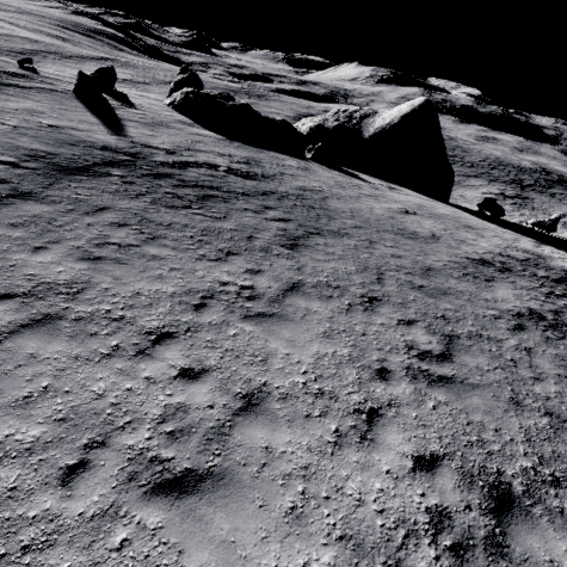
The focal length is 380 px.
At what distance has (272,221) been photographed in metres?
13.4

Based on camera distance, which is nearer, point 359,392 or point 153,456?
point 153,456

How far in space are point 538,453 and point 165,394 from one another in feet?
22.2

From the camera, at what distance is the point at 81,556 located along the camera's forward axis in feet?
13.6

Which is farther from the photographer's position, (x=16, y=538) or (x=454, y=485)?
(x=454, y=485)

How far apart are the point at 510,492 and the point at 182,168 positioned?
14439 millimetres

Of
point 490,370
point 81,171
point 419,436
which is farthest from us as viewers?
point 81,171

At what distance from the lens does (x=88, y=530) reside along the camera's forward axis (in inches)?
171

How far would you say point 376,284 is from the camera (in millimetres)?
11455

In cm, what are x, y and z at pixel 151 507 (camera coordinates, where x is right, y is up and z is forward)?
(-165, -276, 474)

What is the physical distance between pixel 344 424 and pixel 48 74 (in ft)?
97.0

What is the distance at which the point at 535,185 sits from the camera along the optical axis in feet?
214

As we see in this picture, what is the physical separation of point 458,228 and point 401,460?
49.9ft

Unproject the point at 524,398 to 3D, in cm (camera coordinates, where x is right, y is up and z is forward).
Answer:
(513, -243, 879)

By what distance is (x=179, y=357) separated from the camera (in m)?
6.96

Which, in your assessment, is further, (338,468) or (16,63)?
(16,63)

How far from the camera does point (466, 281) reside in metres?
13.4

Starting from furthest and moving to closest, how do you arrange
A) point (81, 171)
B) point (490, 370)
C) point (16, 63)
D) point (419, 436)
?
point (16, 63) > point (81, 171) > point (490, 370) > point (419, 436)

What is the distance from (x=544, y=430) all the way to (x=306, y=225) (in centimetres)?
882

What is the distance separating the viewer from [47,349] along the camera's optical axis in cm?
627

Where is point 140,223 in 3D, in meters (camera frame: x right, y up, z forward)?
(-4.22, 1.76, 10.81)

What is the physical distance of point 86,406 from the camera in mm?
5610

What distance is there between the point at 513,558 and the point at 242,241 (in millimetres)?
8887
